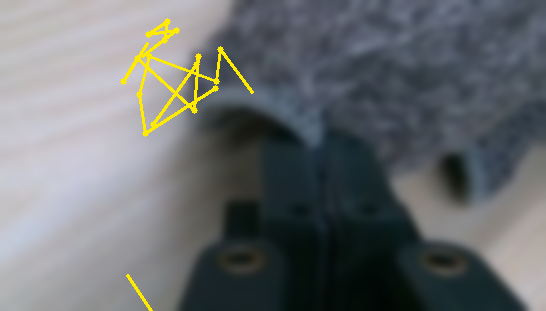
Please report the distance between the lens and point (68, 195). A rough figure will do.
~15 cm
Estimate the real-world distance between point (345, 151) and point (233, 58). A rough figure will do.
~5 cm
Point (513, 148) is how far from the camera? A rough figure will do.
~19 cm
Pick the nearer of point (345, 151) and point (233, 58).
Point (345, 151)
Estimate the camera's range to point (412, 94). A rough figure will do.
~13 cm
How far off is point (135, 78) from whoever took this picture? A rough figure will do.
~18 cm
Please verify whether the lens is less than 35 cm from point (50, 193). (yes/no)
Yes
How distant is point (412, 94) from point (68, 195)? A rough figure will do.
~9 cm
